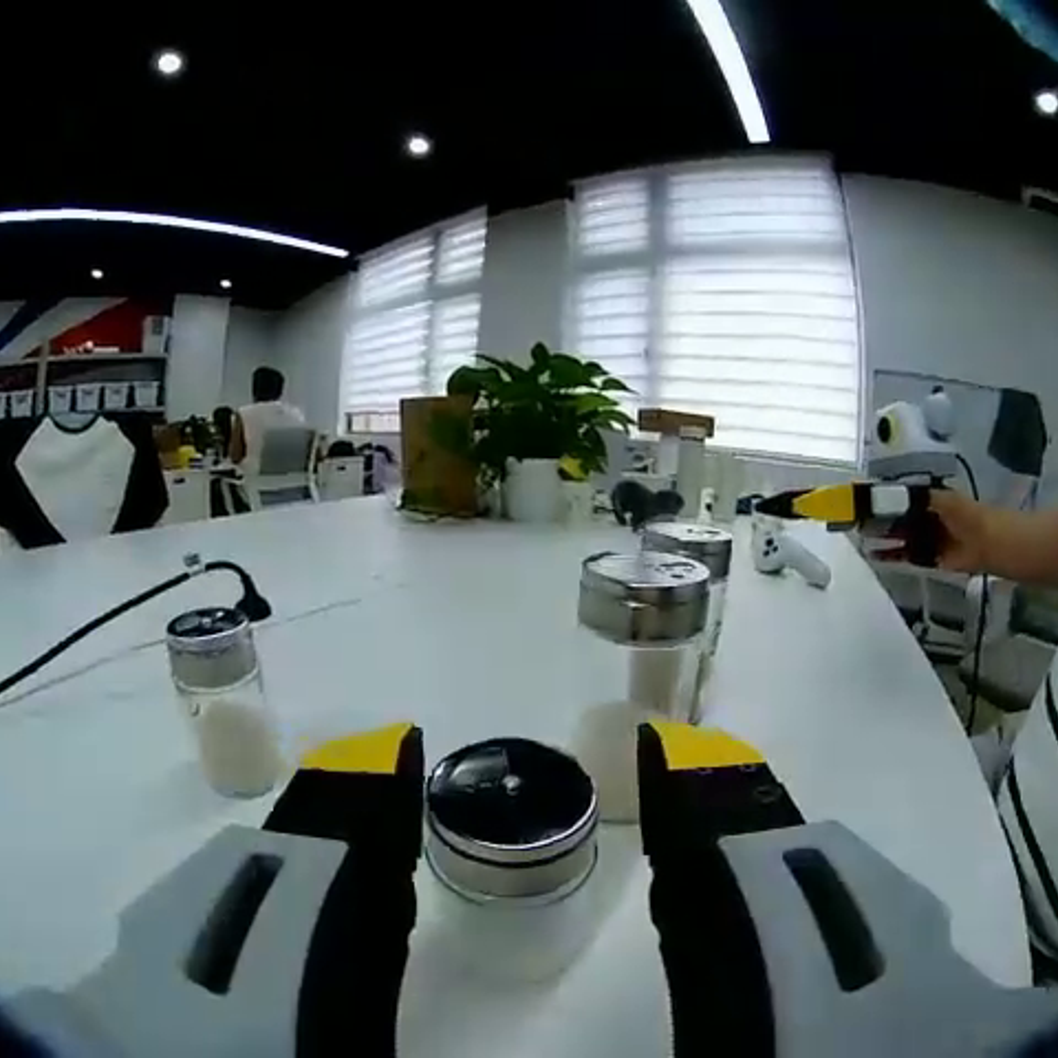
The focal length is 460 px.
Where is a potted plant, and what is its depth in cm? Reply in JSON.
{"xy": [543, 413], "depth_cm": 88.6}
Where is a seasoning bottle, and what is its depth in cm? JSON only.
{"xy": [699, 541], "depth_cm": 24.2}
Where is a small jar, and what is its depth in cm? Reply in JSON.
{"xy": [214, 662], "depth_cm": 15.8}
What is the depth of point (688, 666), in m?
0.175
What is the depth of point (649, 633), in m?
0.165
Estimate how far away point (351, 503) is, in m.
1.090
